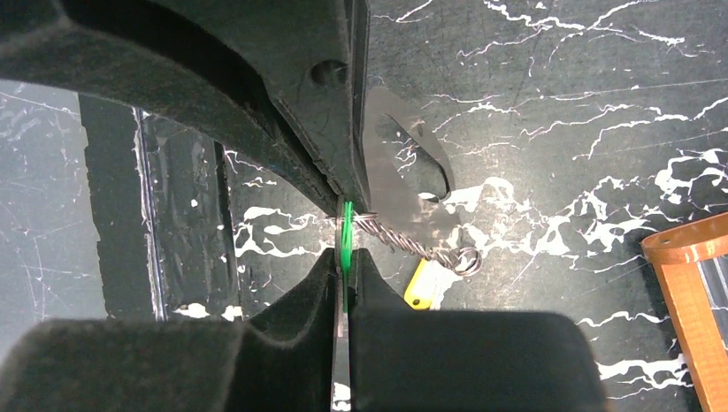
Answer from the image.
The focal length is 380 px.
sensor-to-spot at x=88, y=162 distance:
0.325 m
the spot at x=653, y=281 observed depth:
0.258 m
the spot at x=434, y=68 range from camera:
0.273 m
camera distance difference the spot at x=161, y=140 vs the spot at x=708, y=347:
0.081 m
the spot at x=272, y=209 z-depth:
0.300 m
